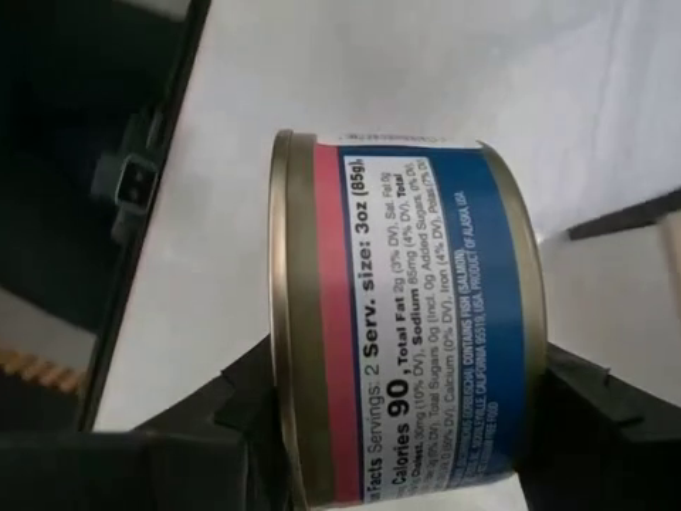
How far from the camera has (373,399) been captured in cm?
7.3

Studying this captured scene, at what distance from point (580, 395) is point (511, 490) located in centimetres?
35.5

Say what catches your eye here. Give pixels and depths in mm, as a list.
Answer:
- tin [409,312]: 73 mm

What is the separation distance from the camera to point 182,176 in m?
0.44

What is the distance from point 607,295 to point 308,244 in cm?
36.6

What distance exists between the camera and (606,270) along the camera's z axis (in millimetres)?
366

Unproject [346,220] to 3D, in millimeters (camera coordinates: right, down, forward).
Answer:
(1, -6, 77)

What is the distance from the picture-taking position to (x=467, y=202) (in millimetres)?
81

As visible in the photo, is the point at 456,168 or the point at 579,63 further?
the point at 579,63

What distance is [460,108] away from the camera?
0.40 meters

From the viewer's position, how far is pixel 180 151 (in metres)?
0.45

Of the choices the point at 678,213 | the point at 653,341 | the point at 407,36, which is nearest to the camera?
the point at 678,213

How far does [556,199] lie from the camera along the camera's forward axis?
378 millimetres

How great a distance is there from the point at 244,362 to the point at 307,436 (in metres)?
0.02

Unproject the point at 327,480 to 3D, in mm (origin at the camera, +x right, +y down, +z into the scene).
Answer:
(-2, 38, 78)

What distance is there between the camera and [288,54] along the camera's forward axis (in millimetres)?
434

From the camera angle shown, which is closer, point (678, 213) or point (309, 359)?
point (309, 359)
